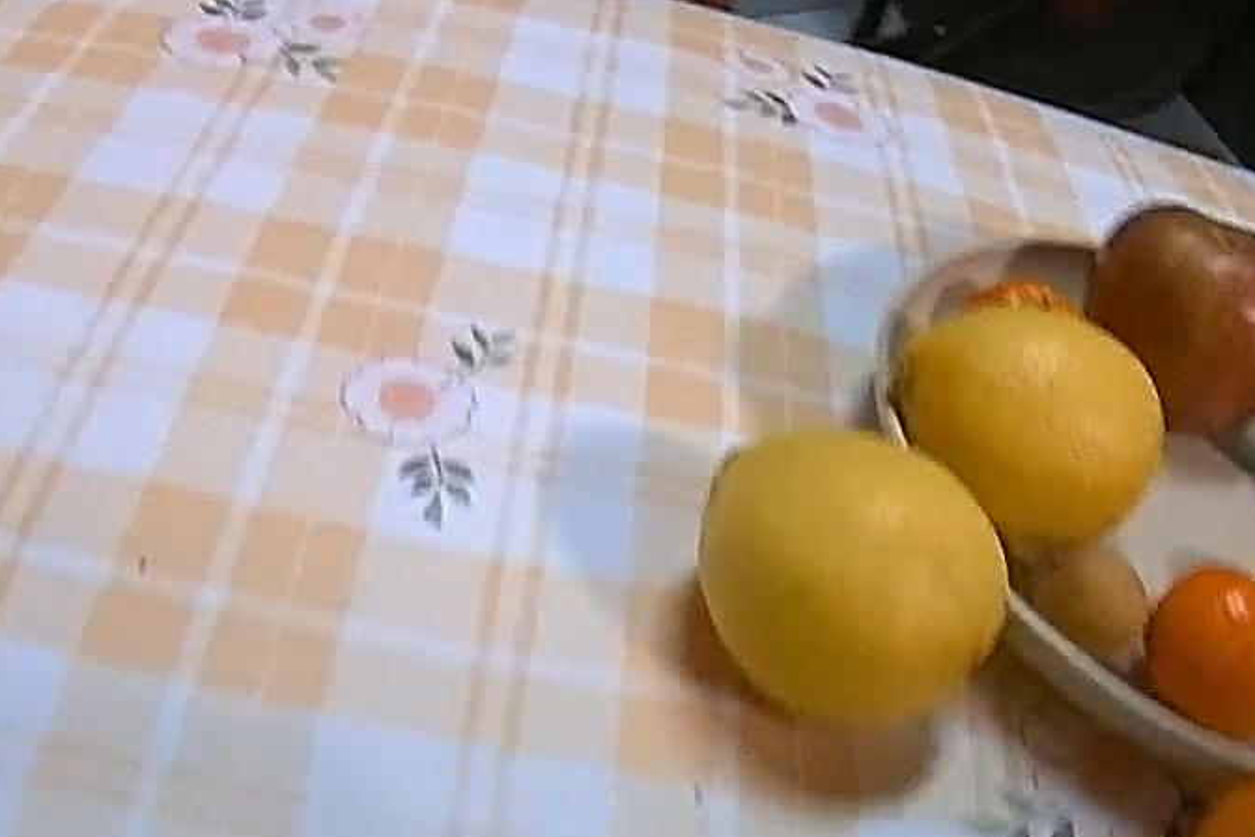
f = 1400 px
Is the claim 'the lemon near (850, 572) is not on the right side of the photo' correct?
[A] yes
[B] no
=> [B]
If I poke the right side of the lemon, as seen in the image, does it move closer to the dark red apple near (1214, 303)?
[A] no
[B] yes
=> [A]
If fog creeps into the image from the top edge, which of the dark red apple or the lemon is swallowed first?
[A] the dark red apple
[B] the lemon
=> [A]
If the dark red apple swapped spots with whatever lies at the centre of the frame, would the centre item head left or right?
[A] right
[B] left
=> [A]
